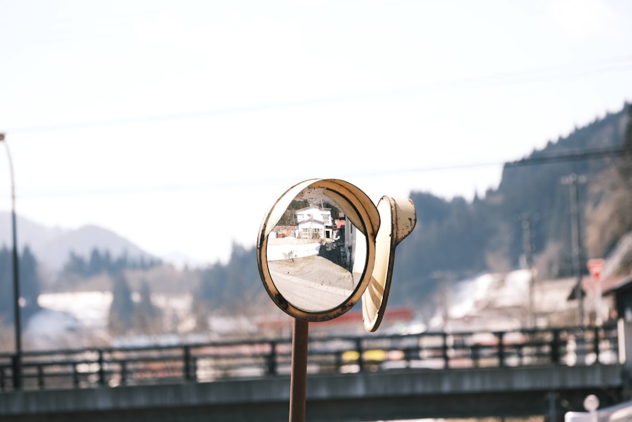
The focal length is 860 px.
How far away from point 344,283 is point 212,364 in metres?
55.3

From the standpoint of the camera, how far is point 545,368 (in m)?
18.6

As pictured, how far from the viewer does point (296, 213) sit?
2818 mm

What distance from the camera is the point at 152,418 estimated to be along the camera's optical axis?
18656 millimetres

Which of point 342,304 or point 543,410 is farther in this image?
point 543,410

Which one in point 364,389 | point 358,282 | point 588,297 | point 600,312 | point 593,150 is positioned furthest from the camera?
point 588,297

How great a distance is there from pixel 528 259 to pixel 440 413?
3935cm

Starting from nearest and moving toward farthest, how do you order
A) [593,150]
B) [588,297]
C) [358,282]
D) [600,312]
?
[358,282] → [593,150] → [600,312] → [588,297]

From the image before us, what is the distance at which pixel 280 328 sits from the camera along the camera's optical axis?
6662cm

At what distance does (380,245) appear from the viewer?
2.95 metres

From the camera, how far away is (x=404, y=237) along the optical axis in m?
2.90

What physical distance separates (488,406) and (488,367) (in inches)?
38.5

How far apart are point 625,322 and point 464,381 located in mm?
4602

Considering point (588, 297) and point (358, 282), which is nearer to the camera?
point (358, 282)

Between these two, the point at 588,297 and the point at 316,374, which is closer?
the point at 316,374

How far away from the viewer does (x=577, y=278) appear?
44.4m

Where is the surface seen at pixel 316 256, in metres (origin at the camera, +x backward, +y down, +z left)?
(-2.81, 0.15, 0.00)

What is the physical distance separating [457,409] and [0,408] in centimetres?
983

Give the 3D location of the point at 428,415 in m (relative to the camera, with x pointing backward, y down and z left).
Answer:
(-18.84, 4.47, -2.45)

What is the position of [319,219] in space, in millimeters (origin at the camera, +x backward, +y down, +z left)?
(-2838, 27, -11)

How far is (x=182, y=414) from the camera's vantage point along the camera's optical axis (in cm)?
1866

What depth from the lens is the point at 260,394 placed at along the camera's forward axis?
18172 millimetres

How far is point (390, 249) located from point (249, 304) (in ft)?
251
